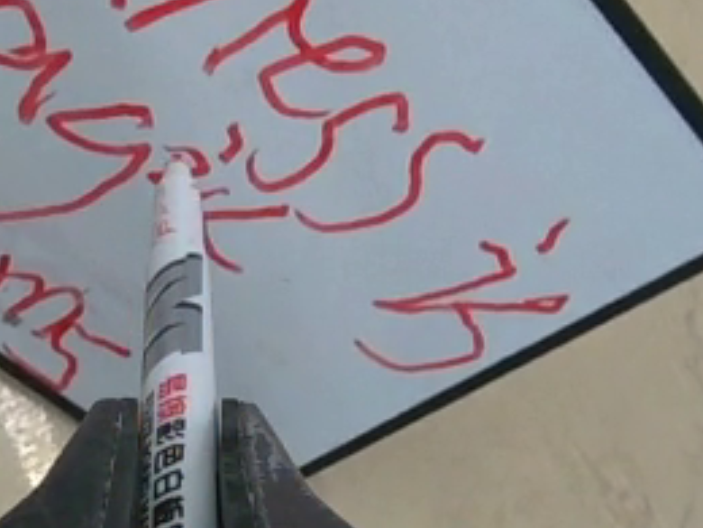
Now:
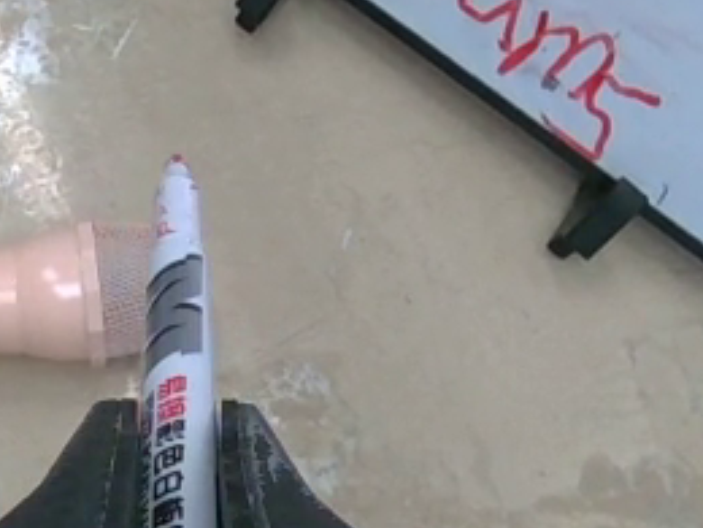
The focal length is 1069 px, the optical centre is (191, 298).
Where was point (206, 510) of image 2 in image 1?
moved
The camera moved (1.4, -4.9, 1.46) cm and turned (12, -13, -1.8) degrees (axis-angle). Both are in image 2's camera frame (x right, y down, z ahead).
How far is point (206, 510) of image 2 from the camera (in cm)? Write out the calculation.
Match in image 1: it moved, so can't triangulate
Depth by eye ≈ 12.0 cm
